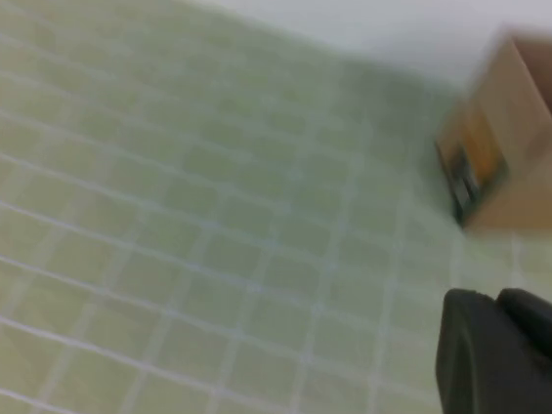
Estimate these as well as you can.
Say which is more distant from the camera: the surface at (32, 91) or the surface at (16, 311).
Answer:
the surface at (32, 91)
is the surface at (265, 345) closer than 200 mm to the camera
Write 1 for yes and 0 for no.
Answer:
0
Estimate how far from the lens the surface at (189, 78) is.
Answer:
539 mm
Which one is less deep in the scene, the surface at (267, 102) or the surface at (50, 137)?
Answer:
the surface at (50, 137)
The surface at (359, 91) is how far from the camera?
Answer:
571 mm
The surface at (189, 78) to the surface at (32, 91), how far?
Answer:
133 mm
